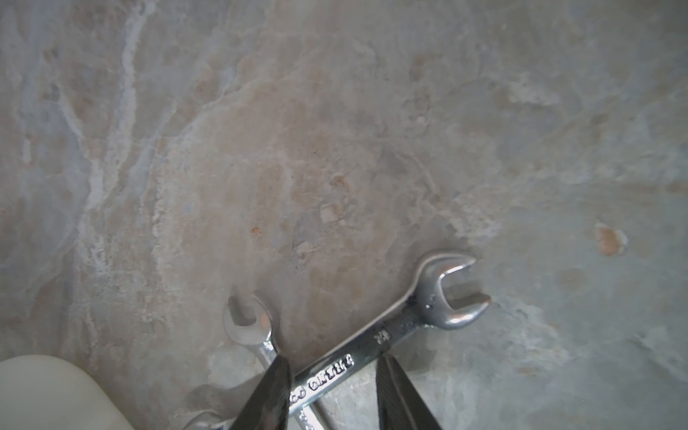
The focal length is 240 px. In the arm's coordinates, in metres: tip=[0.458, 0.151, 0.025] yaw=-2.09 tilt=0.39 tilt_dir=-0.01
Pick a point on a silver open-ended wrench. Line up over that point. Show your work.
Silver open-ended wrench: pixel (387, 337)
Going straight down, the gripper lands at: (337, 360)
Error right in the image ≈ 0.020 m
Error up in the image ≈ 0.010 m
Image right, in the arm's axes = (cos(yaw), sin(yaw)) = (cos(-2.09), sin(-2.09)) = (-0.496, -0.868)
Image up, in the arm's axes = (-sin(yaw), cos(yaw)) = (0.868, -0.496)
Move = error right · image right + error up · image up = 0.020 · (-0.496, -0.868) + 0.010 · (0.868, -0.496) = (-0.001, -0.022) m
New position = tip + move = (0.458, 0.151) + (-0.001, -0.022) = (0.457, 0.129) m
Distance to move = √((-0.001)² + (-0.022)²) = 0.022 m
Already lined up (within 0.02 m)? 0.022 ≥ 0.02, so no
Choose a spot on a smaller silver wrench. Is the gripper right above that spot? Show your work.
Smaller silver wrench: pixel (261, 337)
Going straight down, the gripper lands at: (337, 360)
Error right in the image ≈ -0.035 m
Error up in the image ≈ 0.002 m
Image right, in the arm's axes = (cos(yaw), sin(yaw)) = (cos(-2.09), sin(-2.09)) = (-0.496, -0.868)
Image up, in the arm's axes = (-sin(yaw), cos(yaw)) = (0.868, -0.496)
Move = error right · image right + error up · image up = -0.035 · (-0.496, -0.868) + 0.002 · (0.868, -0.496) = (0.019, 0.029) m
New position = tip + move = (0.458, 0.151) + (0.019, 0.029) = (0.477, 0.180) m
Distance to move = √(0.019² + 0.029²) = 0.035 m
Lined up (within 0.02 m)? 0.035 ≥ 0.02, so no
